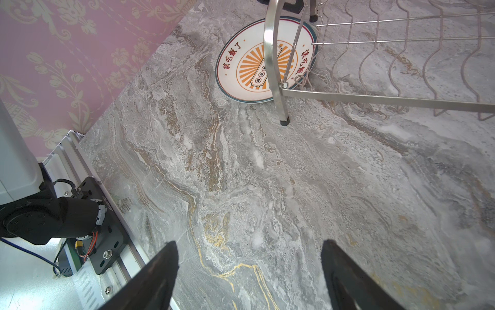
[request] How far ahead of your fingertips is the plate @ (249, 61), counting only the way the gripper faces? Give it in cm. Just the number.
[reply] 35
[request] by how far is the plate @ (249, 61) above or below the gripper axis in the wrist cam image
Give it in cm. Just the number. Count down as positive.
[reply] -8
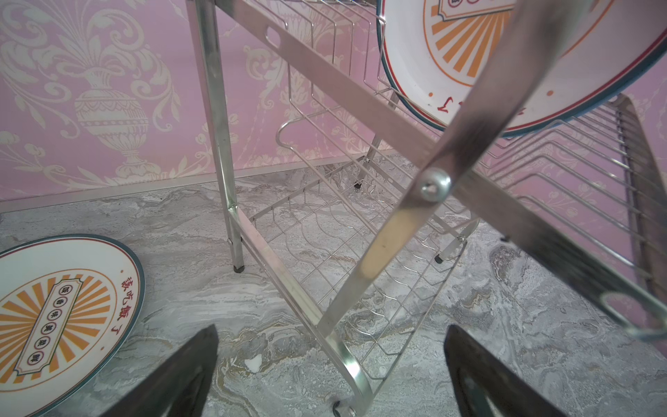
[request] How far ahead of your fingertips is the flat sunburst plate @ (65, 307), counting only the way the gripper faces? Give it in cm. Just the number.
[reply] 14
